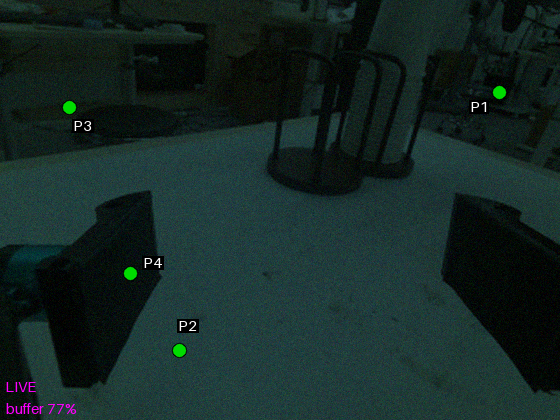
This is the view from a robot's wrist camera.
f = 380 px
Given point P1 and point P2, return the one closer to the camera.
point P2

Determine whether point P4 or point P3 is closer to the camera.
point P4

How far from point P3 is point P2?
about 2.45 m

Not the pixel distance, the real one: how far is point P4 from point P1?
about 5.22 m

